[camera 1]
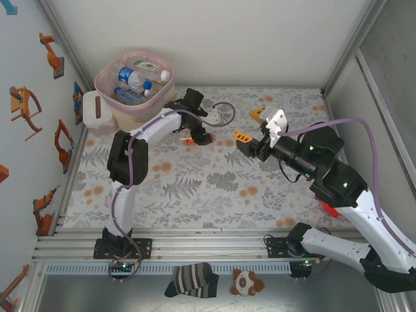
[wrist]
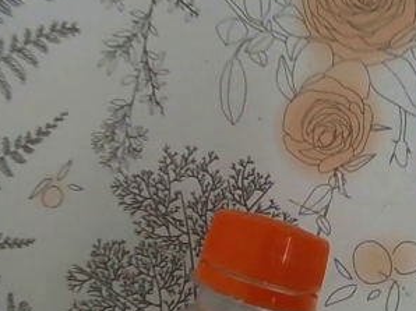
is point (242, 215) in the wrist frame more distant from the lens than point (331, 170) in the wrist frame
nope

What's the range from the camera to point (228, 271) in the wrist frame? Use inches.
About 4.9 inches.

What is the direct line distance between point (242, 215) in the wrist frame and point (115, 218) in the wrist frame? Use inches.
2.3 inches or so.

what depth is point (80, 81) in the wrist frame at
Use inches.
Its depth is about 7.1 inches.

